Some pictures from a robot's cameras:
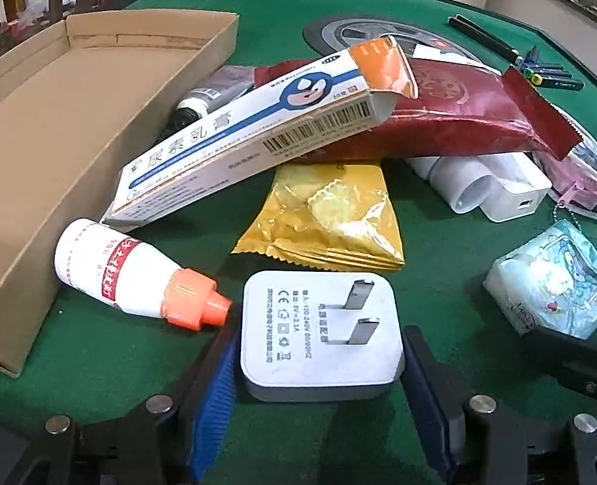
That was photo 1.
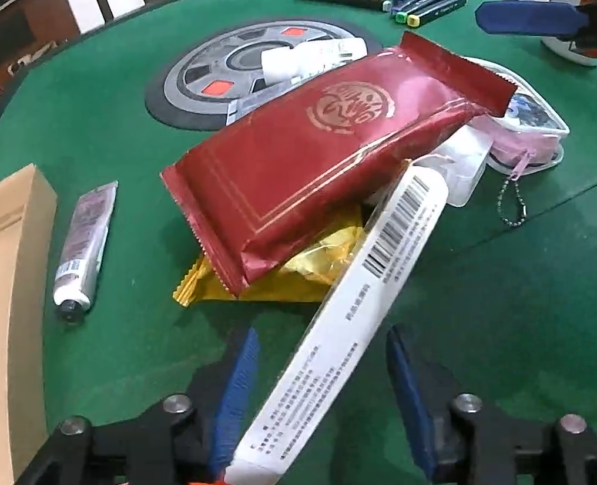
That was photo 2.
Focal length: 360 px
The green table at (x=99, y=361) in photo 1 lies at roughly 0.116 meters from the camera.
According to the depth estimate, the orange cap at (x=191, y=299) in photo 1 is 0.114 meters from the camera.
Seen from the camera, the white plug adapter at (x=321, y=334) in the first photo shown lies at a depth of 0.103 meters.
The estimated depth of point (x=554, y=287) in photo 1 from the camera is 0.127 meters.
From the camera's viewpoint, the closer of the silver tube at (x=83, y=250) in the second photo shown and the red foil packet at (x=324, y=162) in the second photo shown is the red foil packet.
